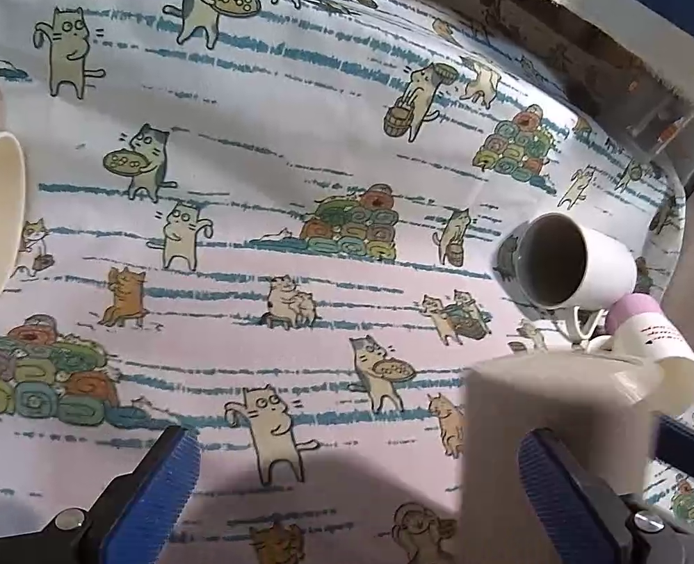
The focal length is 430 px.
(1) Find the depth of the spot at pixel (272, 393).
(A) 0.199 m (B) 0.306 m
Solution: (A) 0.199 m
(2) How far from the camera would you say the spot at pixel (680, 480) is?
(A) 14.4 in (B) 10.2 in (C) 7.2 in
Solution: (B) 10.2 in
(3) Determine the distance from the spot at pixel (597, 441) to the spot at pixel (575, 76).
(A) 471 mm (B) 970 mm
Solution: (A) 471 mm
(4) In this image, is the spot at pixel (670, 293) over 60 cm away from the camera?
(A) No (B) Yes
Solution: (A) No
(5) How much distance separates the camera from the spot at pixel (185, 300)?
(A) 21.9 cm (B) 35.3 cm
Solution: (A) 21.9 cm
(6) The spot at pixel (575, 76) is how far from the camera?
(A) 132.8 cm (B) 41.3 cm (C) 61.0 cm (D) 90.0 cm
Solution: (B) 41.3 cm
